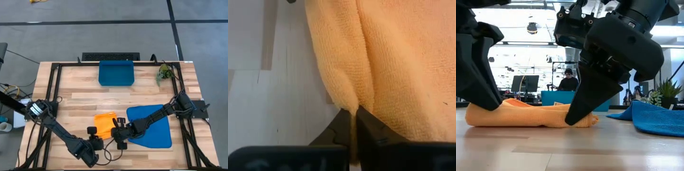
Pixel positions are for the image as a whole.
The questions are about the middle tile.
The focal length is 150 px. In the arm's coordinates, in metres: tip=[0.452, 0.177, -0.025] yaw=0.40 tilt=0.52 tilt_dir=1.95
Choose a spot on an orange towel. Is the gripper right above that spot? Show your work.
Orange towel: pixel (396, 62)
Where the gripper would land: (348, 112)
Error right in the image ≈ 0.030 m
Error up in the image ≈ 0.033 m
Image right, in the arm's axes = (cos(yaw), sin(yaw)) = (cos(0.40), sin(0.40)) = (0.921, 0.389)
Image up, in the arm's axes = (-sin(yaw), cos(yaw)) = (-0.389, 0.921)
Move = error right × image right + error up × image up = 0.030 × (0.921, 0.389) + 0.033 × (-0.389, 0.921) = (0.015, 0.042) m
Goal = tip + move = (0.452, 0.177) + (0.015, 0.042) = (0.467, 0.219) m
Length of the move = √(0.015² + 0.042²) = 0.045 m
Lined up (within 0.02 m)? 0.045 ≥ 0.02, so no
